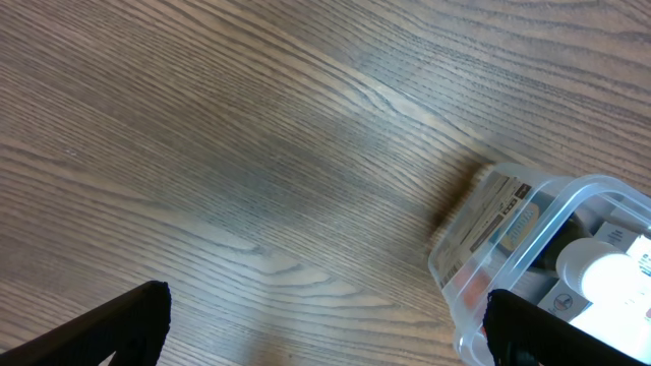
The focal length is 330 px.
lens-to-spot at column 319, row 100 distance - 247 millimeters
far object the spot at column 116, row 273 vs the spot at column 539, row 237 - The spot at column 116, row 273
nearer of the spot at column 228, row 228 and the spot at column 535, row 316 - The spot at column 535, row 316
the spot at column 410, row 43 range from camera - 239 millimeters
measured depth of the spot at column 543, row 257 - 191 millimeters
